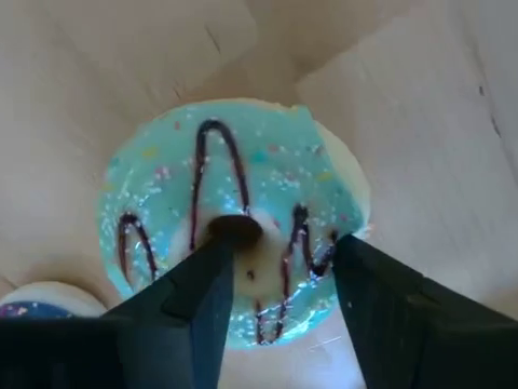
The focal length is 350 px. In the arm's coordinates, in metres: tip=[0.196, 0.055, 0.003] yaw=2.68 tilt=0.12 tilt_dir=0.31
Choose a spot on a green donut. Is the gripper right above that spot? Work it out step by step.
Green donut: at (234, 217)
Where the gripper would land: (291, 254)
Offset right in the image ≈ -0.017 m
Offset up in the image ≈ 0.017 m
Image right, in the arm's axes = (cos(yaw), sin(yaw)) = (cos(2.68), sin(2.68)) = (-0.895, 0.445)
Image up, in the arm's axes = (-sin(yaw), cos(yaw)) = (-0.445, -0.895)
Move = offset right * image right + offset up * image up = -0.017 * (-0.895, 0.445) + 0.017 * (-0.445, -0.895) = (0.008, -0.023) m
Target = tip + move = (0.196, 0.055) + (0.008, -0.023) = (0.204, 0.032) m
Length of the move = sqrt(0.008^2 + (-0.023)^2) = 0.024 m
Lined up (within 0.02 m)? 0.024 >= 0.02, so no
